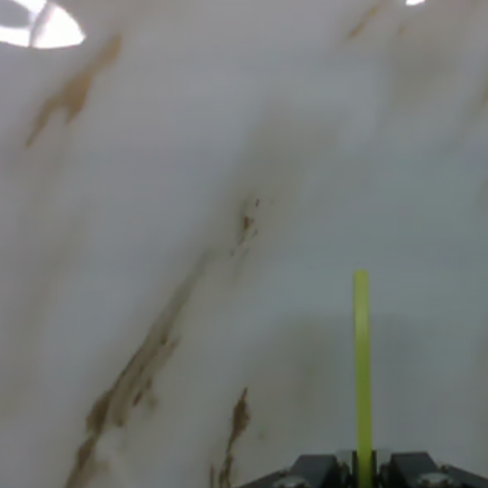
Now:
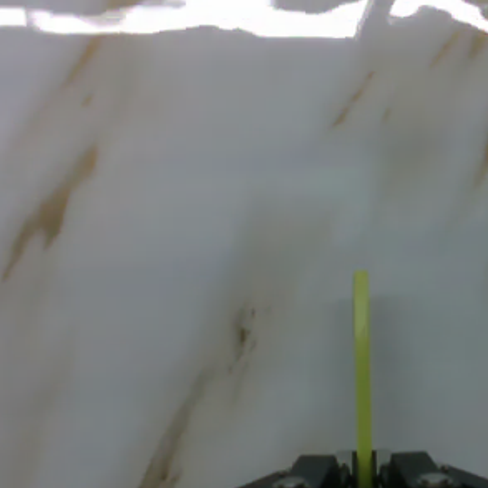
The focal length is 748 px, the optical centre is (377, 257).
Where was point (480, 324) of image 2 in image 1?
[471, 235]
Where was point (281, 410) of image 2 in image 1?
[276, 295]
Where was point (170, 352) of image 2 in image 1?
[176, 232]
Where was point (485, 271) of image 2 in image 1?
[480, 187]
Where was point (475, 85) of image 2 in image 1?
[486, 13]
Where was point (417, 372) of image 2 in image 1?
[407, 274]
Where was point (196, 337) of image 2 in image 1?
[202, 220]
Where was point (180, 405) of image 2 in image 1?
[181, 281]
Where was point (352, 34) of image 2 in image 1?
out of view
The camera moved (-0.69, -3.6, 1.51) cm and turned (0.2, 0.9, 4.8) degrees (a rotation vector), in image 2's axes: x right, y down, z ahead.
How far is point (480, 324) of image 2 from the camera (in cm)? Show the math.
Match in image 1: (471, 235)
Lens distortion: small
Corrected for the turn = (471, 235) rotated by (-0.2, -0.9, -4.8) degrees = (457, 230)
Disparity in y = 230 - 324 = -94 px
Pixels from centre = 230 - 257 = -27 px
Depth = (focal length · move down - pixels from centre · move ahead) / disparity = (748 · (-3.6) - (-27) · 1.51) / (-94) = (-2692.8 - (-40.77)) / (-94) = -2652.03 / (-94) = 28.2 cm
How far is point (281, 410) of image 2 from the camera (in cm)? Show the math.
Match in image 1: (276, 295)
Lens distortion: small
Corrected for the turn = (276, 295) rotated by (-0.2, -0.9, -4.8) degrees = (268, 307)
Disparity in y = 307 - 410 = -103 px
Pixels from centre = 307 - 257 = 50 px
Depth = (focal length · move down - pixels from centre · move ahead) / disparity = (748 · (-3.6) - 50 · 1.51) / (-103) = (-2692.8 - 75.5) / (-103) = -2768.3 / (-103) = 26.9 cm
